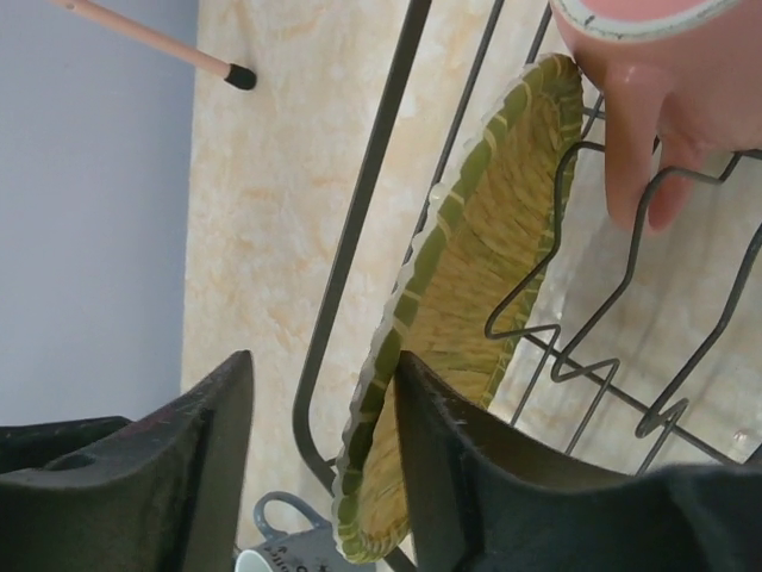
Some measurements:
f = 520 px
**Based on this photo, does the pink cup at column 714, row 72 appear right of the end effector?**
yep

**When the pink cup at column 714, row 72 is moved over to the dish rack at column 662, row 411, does it end up farther from the camera or closer to it?**
farther

**For alignment with the gripper, which side of the frame should the dish rack at column 662, row 411 be shifted toward?**
left

**In the image, should the dish rack at column 662, row 411 move up or down to reach the pink cup at column 714, row 72?**
up

